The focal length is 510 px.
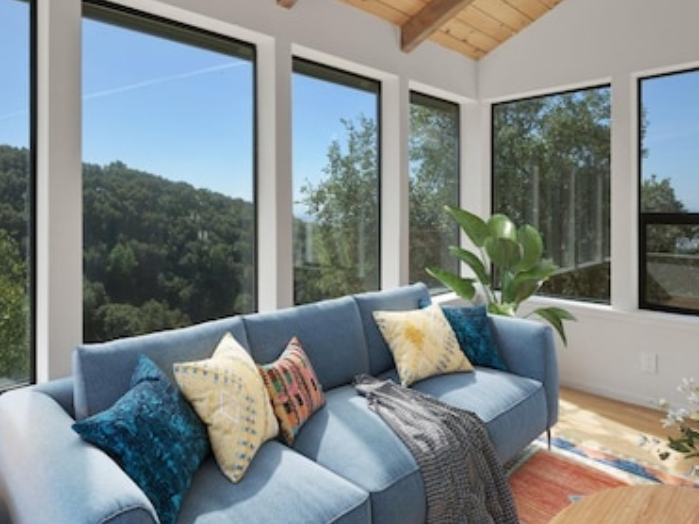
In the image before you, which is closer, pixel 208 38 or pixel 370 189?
pixel 208 38

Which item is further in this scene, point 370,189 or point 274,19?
point 370,189

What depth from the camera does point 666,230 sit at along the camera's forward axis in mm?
3609

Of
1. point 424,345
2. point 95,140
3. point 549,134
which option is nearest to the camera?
point 95,140

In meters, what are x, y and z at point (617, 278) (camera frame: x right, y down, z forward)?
(1.86, 0.09, 3.75)

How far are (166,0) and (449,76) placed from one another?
2.40m

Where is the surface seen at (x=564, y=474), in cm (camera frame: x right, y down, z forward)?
(103, 101, 269)

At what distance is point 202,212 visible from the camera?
2.69 metres

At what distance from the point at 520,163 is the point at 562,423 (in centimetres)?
202

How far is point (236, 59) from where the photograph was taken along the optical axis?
9.15ft

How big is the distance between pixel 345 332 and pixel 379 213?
143 centimetres

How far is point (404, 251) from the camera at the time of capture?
375cm

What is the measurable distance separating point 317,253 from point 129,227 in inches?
50.9

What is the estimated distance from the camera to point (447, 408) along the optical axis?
2.27 m

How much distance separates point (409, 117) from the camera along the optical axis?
153 inches

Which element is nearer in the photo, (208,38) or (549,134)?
(208,38)

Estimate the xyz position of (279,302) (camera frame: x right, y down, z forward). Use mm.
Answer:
(-402, 217, 2914)

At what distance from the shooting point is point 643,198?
12.1 ft

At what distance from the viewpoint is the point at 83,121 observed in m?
2.19

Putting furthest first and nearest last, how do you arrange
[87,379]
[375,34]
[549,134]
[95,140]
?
[549,134]
[375,34]
[95,140]
[87,379]

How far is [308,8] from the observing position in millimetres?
2899

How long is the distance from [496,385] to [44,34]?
254cm

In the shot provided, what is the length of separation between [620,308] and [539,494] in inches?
69.6
